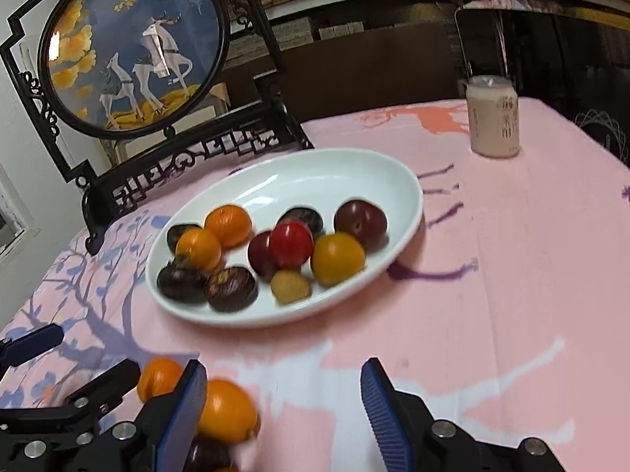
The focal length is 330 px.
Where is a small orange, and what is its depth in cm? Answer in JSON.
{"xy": [197, 243], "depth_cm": 27.0}
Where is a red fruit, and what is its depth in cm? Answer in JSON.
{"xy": [291, 243], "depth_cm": 21.3}
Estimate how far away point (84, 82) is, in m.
0.36
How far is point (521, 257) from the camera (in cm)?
19.5
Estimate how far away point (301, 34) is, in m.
0.92
